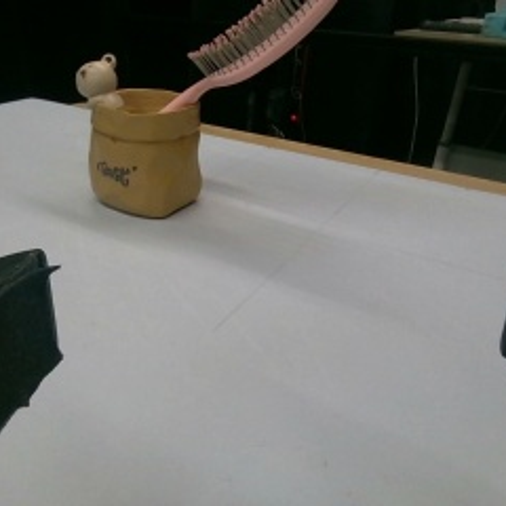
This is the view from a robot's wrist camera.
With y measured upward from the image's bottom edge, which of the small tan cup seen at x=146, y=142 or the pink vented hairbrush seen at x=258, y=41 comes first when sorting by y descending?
the pink vented hairbrush

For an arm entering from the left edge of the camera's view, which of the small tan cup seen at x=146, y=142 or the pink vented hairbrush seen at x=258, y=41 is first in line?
the small tan cup

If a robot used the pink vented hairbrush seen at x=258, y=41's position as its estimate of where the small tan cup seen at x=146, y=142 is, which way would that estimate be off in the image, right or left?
right

